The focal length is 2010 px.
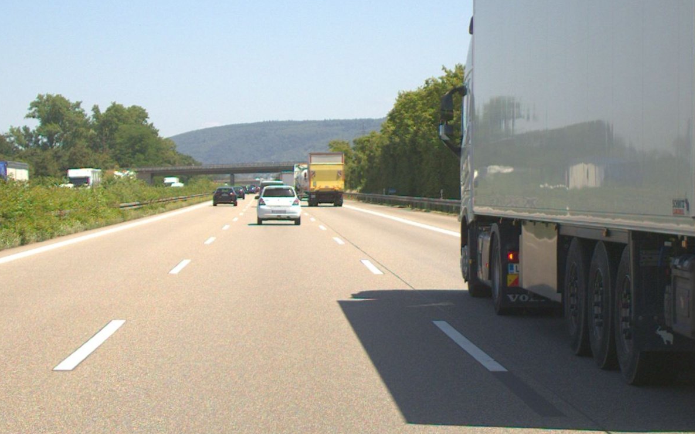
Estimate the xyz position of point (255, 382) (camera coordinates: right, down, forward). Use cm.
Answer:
(-70, 125, 1533)

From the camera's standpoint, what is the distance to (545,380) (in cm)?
1572

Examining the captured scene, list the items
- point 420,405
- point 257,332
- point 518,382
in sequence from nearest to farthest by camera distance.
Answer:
point 420,405
point 518,382
point 257,332

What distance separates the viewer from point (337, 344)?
18.9 meters

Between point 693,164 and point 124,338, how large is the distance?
8.30 m

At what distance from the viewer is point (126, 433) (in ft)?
40.1

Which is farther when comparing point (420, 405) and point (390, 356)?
point (390, 356)

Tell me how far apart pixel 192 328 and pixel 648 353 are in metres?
7.04

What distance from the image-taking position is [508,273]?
24723 mm

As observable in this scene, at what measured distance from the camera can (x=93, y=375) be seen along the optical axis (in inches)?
620

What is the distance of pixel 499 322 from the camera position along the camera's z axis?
72.2 ft

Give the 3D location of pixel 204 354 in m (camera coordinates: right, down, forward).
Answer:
(-1.27, 1.21, 17.83)

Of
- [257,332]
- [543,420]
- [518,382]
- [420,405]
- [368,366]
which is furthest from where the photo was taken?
[257,332]

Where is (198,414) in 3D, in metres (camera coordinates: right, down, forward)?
(-0.98, 1.29, 13.21)

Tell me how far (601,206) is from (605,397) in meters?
2.48

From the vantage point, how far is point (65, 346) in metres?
18.6

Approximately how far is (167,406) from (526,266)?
9.28 m

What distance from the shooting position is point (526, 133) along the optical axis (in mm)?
21738

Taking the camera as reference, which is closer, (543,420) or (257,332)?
(543,420)

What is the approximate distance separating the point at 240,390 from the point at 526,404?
2174 millimetres

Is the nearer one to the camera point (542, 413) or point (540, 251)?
point (542, 413)

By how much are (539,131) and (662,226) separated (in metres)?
7.01

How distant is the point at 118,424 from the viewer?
41.6ft
